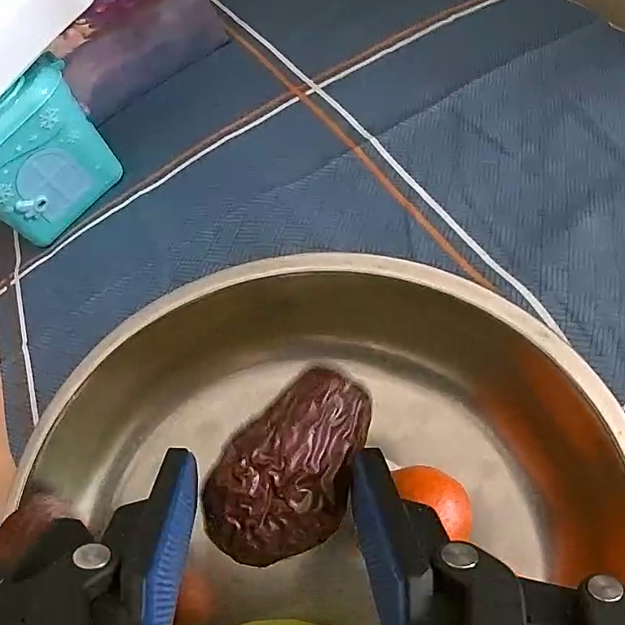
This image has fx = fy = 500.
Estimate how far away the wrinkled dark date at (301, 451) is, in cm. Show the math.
Actual size ≈ 5.3 cm
Edges: (238, 561), (345, 376)
Apparent size = √((345 - 238)² + (561 - 376)²) = 214 px
Distance from the camera = focal length × actual size / apparent size = 500 × 5.3 / 214 = 12.4 cm
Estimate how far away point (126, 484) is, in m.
0.193
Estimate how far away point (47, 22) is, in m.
0.187
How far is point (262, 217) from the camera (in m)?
0.226
